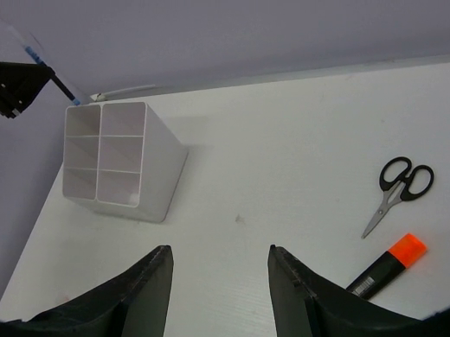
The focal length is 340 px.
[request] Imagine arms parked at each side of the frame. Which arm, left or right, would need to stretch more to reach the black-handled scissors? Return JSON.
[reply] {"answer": "left"}
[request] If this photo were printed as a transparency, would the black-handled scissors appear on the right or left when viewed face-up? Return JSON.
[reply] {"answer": "right"}
